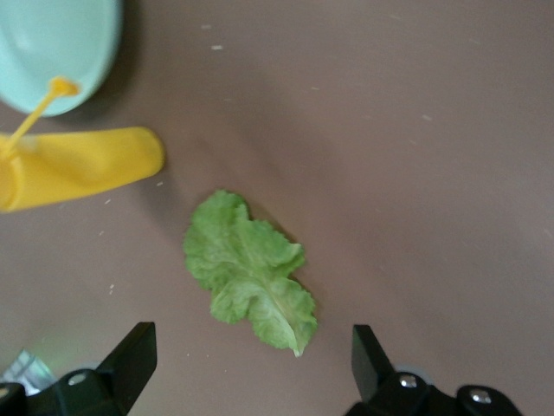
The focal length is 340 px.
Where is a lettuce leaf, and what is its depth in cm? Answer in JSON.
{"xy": [239, 259], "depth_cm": 31.1}
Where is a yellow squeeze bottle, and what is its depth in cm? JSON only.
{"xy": [61, 166], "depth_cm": 20.3}
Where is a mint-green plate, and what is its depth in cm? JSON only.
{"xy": [50, 38], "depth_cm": 31.2}
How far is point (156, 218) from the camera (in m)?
0.34
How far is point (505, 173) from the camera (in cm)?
22.3
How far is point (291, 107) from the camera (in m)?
0.26
